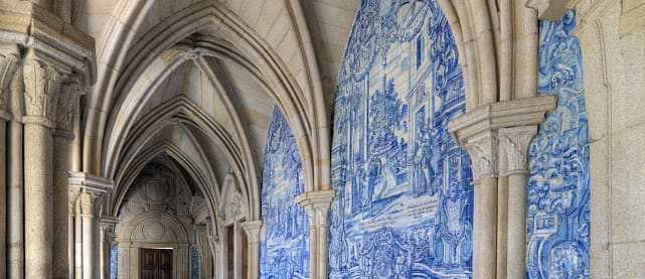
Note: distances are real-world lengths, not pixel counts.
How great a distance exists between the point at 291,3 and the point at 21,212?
243 inches

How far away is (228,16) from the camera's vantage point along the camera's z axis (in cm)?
999

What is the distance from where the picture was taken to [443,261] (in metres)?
6.18

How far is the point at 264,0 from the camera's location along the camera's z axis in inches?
366

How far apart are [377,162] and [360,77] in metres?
1.33

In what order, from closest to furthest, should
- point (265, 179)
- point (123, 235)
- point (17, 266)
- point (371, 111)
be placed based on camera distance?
point (17, 266)
point (371, 111)
point (265, 179)
point (123, 235)

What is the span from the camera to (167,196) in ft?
70.3

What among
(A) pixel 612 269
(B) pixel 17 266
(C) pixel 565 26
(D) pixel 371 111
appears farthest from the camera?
(D) pixel 371 111

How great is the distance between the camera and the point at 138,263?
822 inches

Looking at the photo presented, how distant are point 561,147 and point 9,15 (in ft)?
11.8

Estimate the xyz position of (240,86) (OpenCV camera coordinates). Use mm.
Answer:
(-1585, -1035, 12783)

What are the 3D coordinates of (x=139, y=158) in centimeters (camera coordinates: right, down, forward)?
(-502, 52, 1781)

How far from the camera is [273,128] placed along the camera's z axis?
43.2 feet

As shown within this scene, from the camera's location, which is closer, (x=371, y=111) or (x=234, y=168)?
(x=371, y=111)

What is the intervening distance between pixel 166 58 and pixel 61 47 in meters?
8.26

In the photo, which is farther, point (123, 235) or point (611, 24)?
point (123, 235)

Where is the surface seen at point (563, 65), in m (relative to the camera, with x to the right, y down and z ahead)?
(1.68, -0.51, 4.74)

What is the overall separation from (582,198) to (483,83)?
1.32 meters

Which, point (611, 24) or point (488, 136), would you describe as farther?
point (488, 136)

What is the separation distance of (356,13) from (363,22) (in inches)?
11.9

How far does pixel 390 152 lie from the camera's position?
296 inches

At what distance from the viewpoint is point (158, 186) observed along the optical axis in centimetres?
2125

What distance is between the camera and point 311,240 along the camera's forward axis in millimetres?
9812
